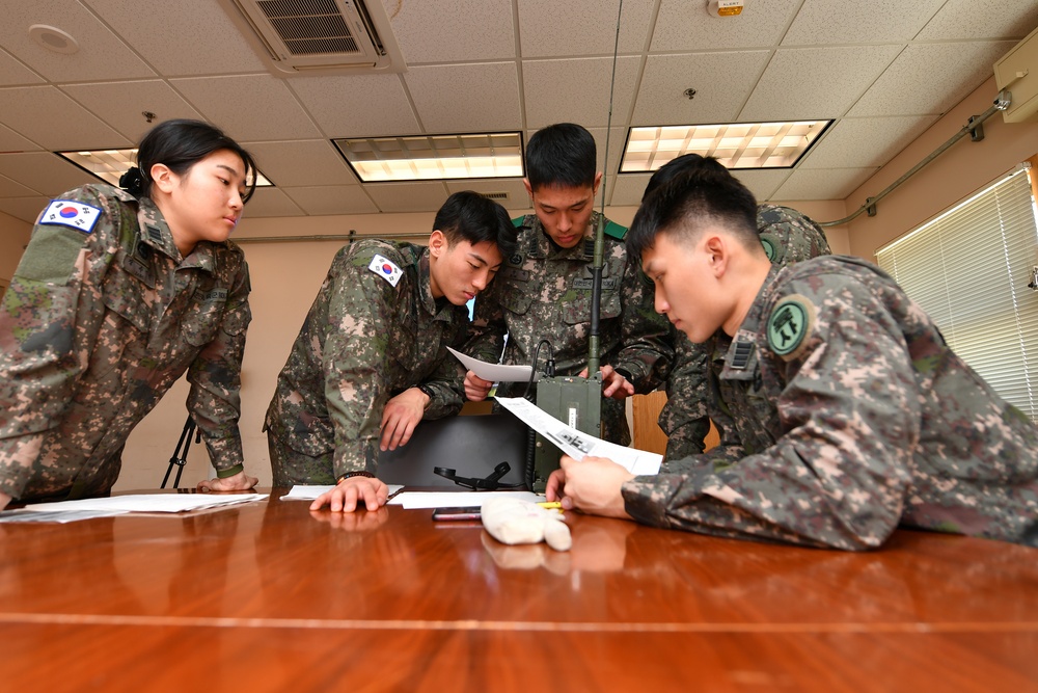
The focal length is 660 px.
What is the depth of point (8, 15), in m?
2.109
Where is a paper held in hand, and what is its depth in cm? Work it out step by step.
Pixel: (580, 438)
Endpoints: (481, 376), (657, 472)
Span in the image = √((657 - 481)² + (472 - 376)²) = 200 px
True span ≈ 28.9 cm
Distance from the camera = focal length × true span / span in the image = 660 × 28.9 / 200 = 95.4 cm
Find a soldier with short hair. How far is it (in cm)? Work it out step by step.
Pixel: (565, 288)
Endpoints: (543, 129), (605, 437)
Span in the image = √((605 - 543)² + (437 - 129)²) = 314 px
True span ≈ 73.4 cm
Distance from the camera = focal length × true span / span in the image = 660 × 73.4 / 314 = 154.3 cm
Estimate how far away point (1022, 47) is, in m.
2.242
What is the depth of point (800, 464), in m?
0.715
